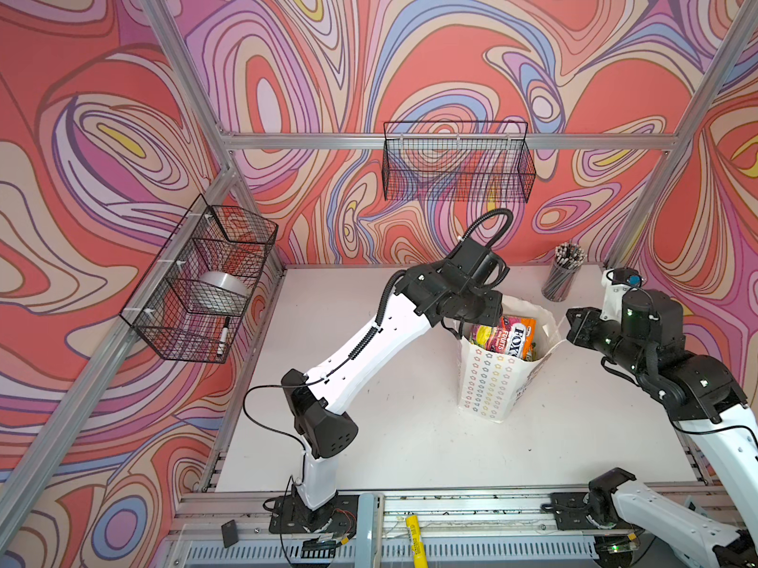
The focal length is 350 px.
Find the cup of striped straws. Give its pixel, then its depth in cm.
(570, 257), 101.5 cm
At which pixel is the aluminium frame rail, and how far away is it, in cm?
(390, 141), 90.2 cm
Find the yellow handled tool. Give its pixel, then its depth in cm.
(412, 521), 72.2 cm
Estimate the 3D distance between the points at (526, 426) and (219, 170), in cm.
105.1
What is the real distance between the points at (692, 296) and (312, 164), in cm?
108.3
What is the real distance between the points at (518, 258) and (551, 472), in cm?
72.9
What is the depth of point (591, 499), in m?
0.68
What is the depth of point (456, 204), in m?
1.10
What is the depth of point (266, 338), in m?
1.05
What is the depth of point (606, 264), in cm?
127.8
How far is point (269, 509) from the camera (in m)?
0.73
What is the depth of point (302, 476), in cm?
58.9
